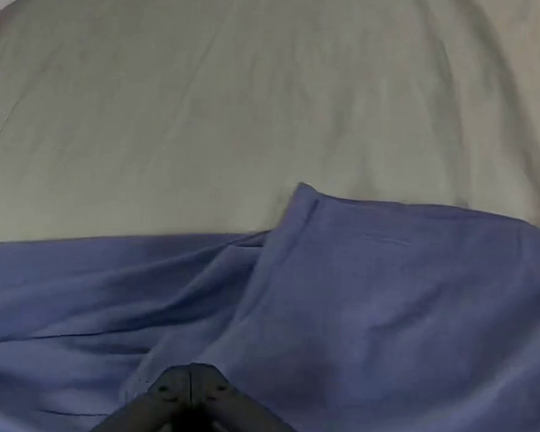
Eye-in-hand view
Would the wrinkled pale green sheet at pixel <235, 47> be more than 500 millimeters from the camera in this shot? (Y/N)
N
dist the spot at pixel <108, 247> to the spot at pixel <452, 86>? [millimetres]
Somewhere around 285 millimeters.
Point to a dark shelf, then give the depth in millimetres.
This photo doesn't show any dark shelf.
